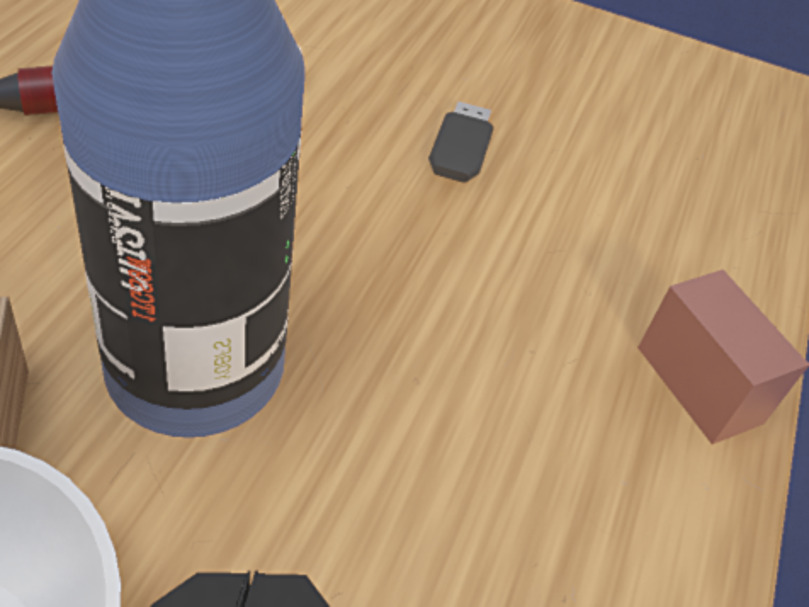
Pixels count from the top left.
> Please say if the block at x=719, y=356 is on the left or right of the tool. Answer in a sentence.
In the photo, the block at x=719, y=356 is found to the right of the gripper.
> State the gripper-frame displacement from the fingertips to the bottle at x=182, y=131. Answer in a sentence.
My fingers reach the bottle at x=182, y=131 once I move 0.7 inches left, 3.1 inches up and 1.3 inches forward.
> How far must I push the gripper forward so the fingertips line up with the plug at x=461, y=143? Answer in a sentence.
Counting only the direction the gripper points, the plug at x=461, y=143 is ahead of the jaw tips by 8.1 inches.
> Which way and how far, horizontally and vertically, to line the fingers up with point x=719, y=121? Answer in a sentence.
The horizontal and vertical correction to target point x=719, y=121 is 6.6 inches right and 3.3 inches up.
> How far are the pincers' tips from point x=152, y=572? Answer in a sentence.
Measured at the fingertips, my distance to point x=152, y=572 is 3.5 inches.
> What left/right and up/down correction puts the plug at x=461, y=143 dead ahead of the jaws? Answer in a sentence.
To center the plug at x=461, y=143 on the tool axis, the gripper moves 2.1 inches right and 2.9 inches up.
